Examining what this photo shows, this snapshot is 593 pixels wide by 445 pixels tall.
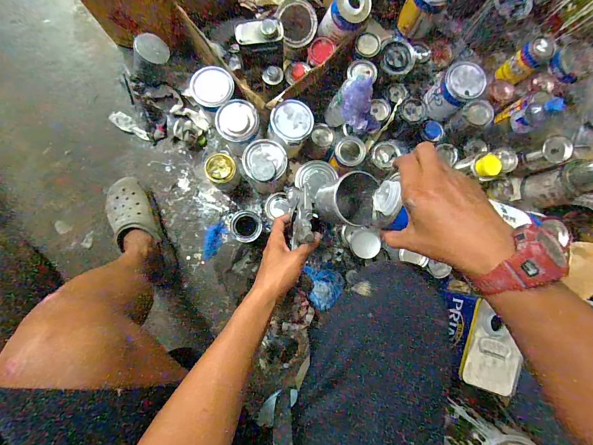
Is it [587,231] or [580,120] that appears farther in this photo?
[580,120]

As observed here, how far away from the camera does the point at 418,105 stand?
2.373 ft

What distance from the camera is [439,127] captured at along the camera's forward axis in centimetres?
73.9

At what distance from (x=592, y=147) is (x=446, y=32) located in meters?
0.566

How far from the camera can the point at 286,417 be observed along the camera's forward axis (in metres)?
0.355

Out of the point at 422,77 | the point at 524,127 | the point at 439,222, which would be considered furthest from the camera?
the point at 422,77

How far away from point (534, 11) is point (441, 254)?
104.2 cm

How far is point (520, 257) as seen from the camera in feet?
0.789

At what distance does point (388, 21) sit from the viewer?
0.790m

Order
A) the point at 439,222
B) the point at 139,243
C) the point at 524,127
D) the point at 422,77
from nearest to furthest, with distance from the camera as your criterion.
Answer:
the point at 439,222 → the point at 139,243 → the point at 524,127 → the point at 422,77

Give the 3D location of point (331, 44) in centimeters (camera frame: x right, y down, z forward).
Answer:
(9.0, -45.9, 70.9)

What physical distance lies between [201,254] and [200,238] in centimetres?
4.4

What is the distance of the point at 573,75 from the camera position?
0.811m

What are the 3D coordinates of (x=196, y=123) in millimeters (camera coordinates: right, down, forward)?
(-285, -283, 782)

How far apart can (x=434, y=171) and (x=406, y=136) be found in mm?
497

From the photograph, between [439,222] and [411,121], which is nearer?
[439,222]

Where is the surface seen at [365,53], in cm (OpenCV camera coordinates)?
(17.6, -43.1, 70.1)

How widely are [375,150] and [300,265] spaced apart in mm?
434

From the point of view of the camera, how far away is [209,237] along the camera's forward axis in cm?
76.8

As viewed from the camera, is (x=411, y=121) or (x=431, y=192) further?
(x=411, y=121)

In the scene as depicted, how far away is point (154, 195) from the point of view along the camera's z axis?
76.1cm

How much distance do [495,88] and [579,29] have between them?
0.271 m

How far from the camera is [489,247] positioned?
0.257 meters
